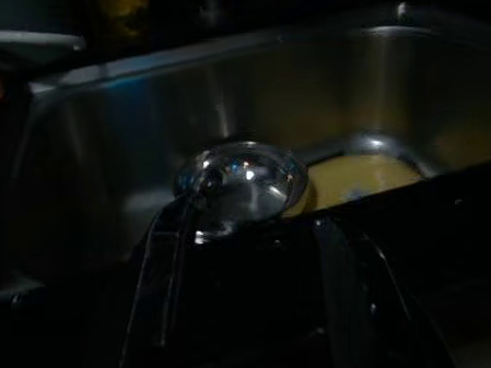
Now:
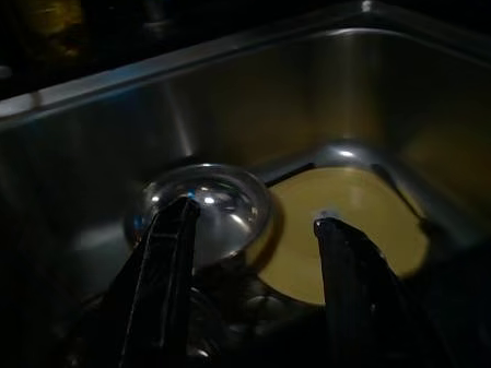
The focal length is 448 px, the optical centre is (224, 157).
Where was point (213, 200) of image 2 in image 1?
[254, 174]
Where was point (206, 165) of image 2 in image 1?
[248, 143]
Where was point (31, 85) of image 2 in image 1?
[100, 58]
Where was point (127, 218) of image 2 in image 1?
[176, 184]
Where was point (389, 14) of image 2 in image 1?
[423, 15]
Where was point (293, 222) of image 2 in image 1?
[324, 199]
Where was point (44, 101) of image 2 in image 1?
[110, 72]
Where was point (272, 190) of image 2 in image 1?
[307, 169]
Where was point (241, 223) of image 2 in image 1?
[279, 193]
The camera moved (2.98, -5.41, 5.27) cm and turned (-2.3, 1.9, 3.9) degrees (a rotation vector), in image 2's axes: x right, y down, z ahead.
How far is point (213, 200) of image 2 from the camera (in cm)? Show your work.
In image 1: (254, 174)
Lens distortion: small
Without the rotation = (254, 174) rotated by (2.3, -1.9, -3.9) degrees = (240, 154)
Parallax in y = 154 - 200 = -46 px
Pixels from centre = 154 - 157 = -3 px
Depth = (focal length × move down - pixels from centre × move ahead) / parallax = (448 × (-5.41) - (-3) × 5.27) / (-46) = (-2423.68 - (-15.81)) / (-46) = -2407.87 / (-46) = 52.3 cm
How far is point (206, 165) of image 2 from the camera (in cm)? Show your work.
In image 1: (248, 143)
Lens distortion: small
Without the rotation = (248, 143) rotated by (2.3, -1.9, -3.9) degrees = (232, 124)
Parallax in y = 124 - 165 = -41 px
Pixels from centre = 124 - 157 = -33 px
Depth = (focal length × move down - pixels from centre × move ahead) / parallax = (448 × (-5.41) - (-33) × 5.27) / (-41) = (-2423.68 - (-173.91)) / (-41) = -2249.77 / (-41) = 54.9 cm
